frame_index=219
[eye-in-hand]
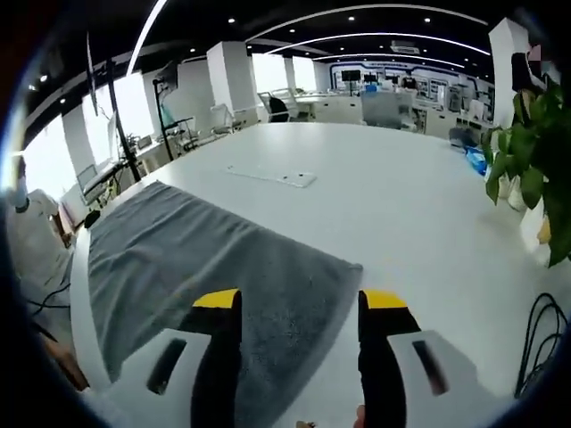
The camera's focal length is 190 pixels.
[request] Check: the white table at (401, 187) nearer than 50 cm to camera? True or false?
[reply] True.
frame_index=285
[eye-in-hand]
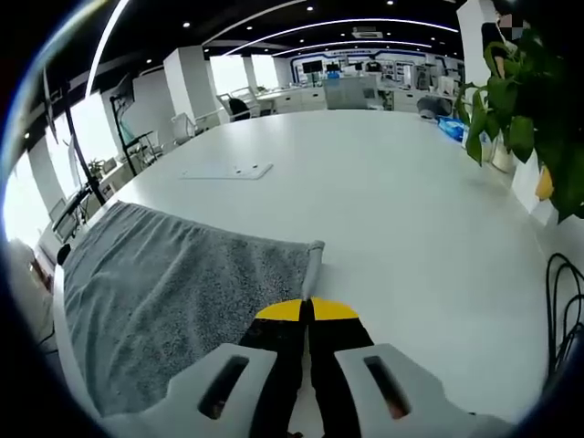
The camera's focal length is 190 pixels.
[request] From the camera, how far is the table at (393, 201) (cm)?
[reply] Roughly 21.9 cm.
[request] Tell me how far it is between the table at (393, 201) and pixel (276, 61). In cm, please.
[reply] Around 728.9 cm, point to point.
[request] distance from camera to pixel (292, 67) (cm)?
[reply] Maybe 535.9 cm.
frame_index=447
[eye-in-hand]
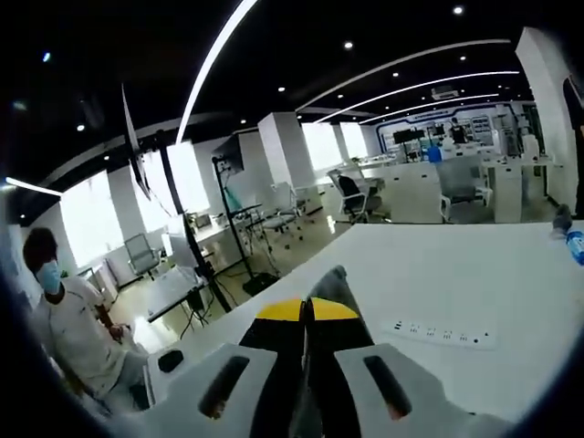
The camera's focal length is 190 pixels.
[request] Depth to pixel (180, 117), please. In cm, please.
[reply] Estimated at 290.9 cm.
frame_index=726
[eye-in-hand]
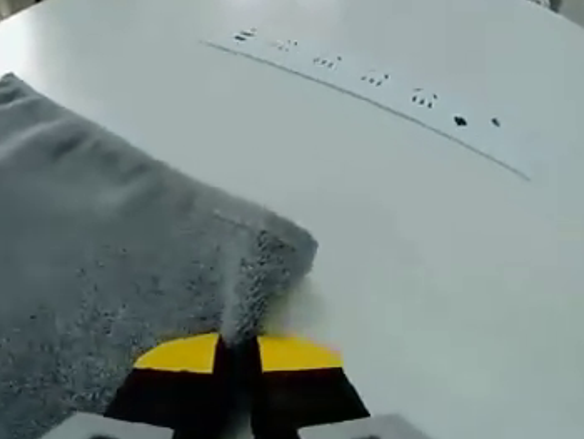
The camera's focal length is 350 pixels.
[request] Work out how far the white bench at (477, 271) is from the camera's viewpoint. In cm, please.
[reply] Close to 15.7 cm.
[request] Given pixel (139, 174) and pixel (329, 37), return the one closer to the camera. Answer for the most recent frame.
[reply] Pixel (139, 174) is in front.
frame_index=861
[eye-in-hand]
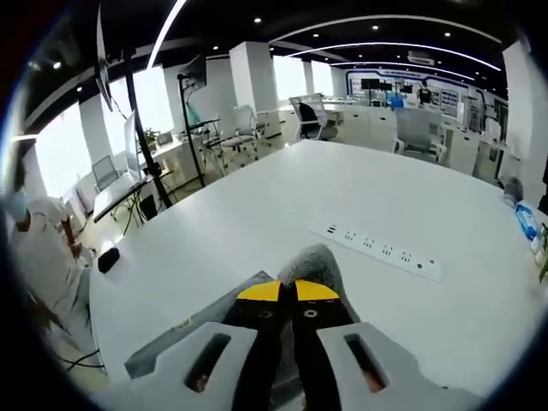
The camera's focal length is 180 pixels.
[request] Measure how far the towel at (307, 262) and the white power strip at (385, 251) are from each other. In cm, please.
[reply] Roughly 24.9 cm in a straight line.
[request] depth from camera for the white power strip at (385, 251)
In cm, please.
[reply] Maybe 29.5 cm.
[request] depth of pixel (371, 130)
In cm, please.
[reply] Somewhere near 212.9 cm.
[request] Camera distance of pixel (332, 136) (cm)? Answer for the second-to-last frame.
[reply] About 20.9 cm.
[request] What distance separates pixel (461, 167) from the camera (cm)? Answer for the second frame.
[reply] 25.9 cm.
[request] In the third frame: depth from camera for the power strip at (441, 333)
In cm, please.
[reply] 27.1 cm.
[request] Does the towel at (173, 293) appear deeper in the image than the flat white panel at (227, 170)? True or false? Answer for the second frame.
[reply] False.
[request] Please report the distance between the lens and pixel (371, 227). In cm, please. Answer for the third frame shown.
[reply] Around 97.0 cm.
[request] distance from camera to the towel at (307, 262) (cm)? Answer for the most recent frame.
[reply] About 12.9 cm.
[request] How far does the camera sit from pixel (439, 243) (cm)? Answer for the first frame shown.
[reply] 19.6 cm.
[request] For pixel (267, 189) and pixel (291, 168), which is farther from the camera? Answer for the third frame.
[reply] Pixel (267, 189) is the more distant one.
